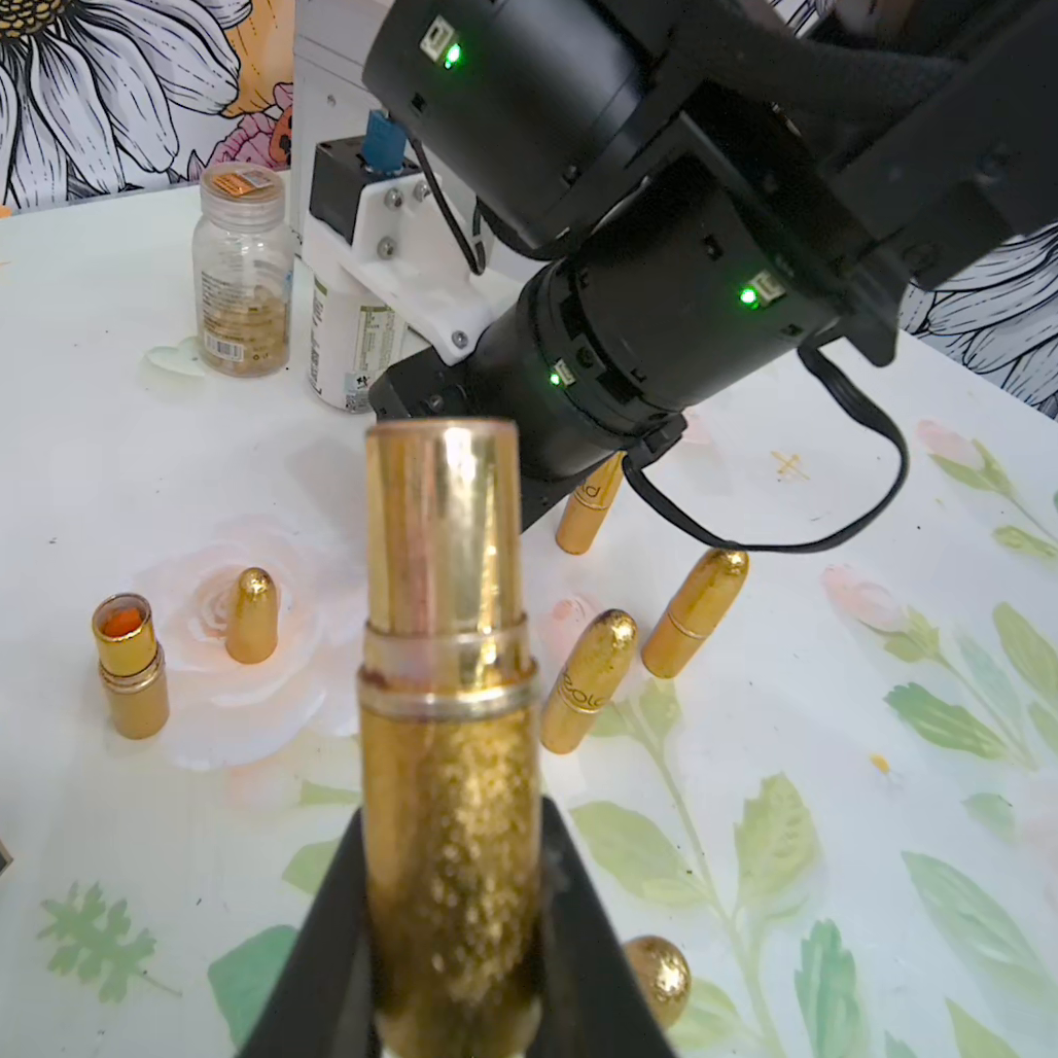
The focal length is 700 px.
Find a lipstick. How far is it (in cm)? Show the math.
Pixel: (451, 670)
Endpoints: (362, 748), (536, 742)
Size in the image = √((536 - 362)² + (748 - 742)²) = 174 px
Physical size ≈ 1.7 cm
Distance = focal length · physical size / size in the image = 700 · 1.7 / 174 = 6.8 cm
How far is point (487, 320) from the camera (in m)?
0.244
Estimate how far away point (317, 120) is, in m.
0.414
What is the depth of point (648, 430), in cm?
20.8
